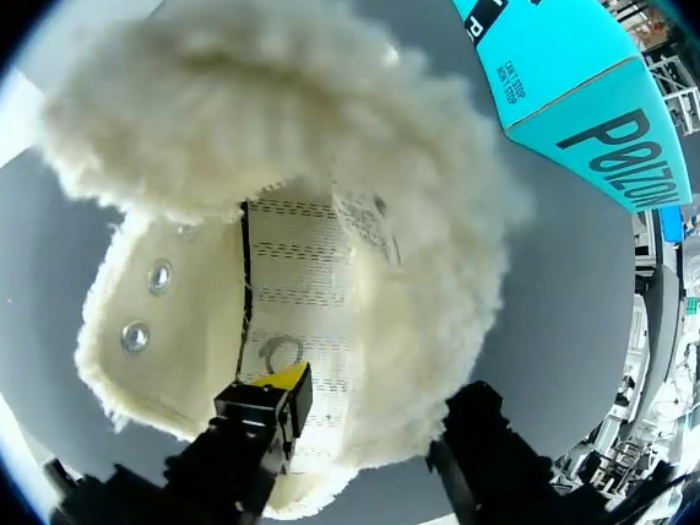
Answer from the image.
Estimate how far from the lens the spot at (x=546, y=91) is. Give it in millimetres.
Around 118 mm.
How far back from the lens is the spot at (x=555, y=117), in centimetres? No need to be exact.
Around 13 cm.
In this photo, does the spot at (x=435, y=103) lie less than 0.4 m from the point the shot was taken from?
Yes.
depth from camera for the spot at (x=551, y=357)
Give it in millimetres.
Around 182 mm.
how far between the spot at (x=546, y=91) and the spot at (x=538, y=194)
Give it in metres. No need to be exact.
Around 0.10 m.
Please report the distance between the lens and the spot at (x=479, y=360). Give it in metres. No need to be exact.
Around 0.16 m.
